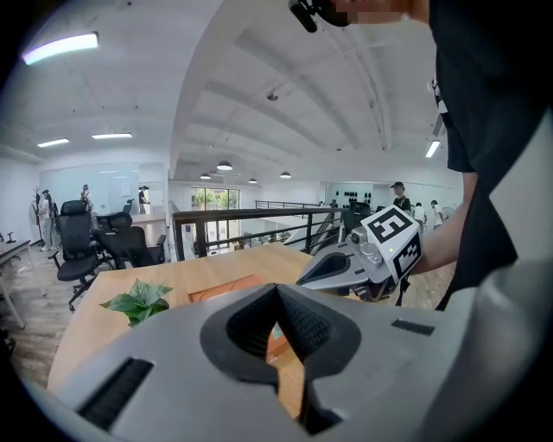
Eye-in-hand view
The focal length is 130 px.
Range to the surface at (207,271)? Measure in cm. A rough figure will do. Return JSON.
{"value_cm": 58}
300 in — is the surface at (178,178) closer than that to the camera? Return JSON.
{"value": true}
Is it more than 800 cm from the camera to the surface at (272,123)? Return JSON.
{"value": false}
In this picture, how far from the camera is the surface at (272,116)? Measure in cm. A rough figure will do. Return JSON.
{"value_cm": 315}
